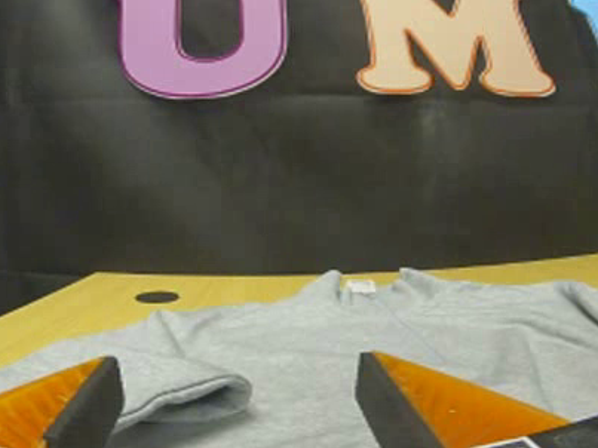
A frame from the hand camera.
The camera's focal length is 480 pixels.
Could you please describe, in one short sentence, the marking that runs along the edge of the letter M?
The letter M has an orange outline near its edge.
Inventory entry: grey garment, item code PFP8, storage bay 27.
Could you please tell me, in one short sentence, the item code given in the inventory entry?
The item code is PFP8.
Estimate the distance between the camera and pixel (353, 70). Report lengths in centimeters. Tell me briefly.
I'd say 68.2 centimetres.
At what distance from the camera does the wooden table at (37, 324) appear? Report lengths in centimeters. Tell me briefly.
Estimated at 42.3 centimetres.
The wooden table at (37, 324) and pixel (353, 70): distance? Report lengths in centimeters. Tell me briefly.
Looks like 58.1 centimetres.
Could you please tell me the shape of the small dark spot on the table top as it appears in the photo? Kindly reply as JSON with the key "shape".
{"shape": "oval"}
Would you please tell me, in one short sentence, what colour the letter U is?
The letter U is purple.
